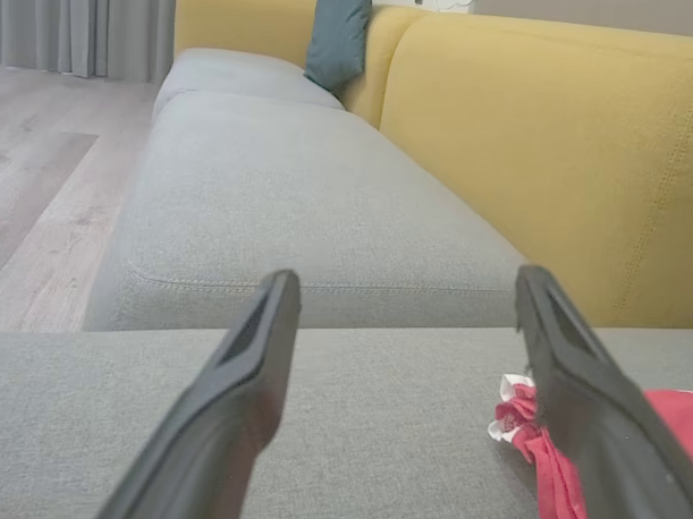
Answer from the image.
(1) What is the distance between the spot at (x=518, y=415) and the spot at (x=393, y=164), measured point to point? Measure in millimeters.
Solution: ~827 mm
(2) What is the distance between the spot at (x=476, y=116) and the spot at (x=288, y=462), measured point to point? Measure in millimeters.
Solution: ~869 mm
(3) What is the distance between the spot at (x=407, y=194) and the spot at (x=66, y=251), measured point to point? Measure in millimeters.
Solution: ~846 mm
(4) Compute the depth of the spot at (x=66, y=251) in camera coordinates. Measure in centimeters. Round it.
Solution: ~131 cm
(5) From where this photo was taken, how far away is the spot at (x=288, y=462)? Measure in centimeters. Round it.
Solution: ~31 cm
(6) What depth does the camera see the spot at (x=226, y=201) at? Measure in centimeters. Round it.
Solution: ~73 cm
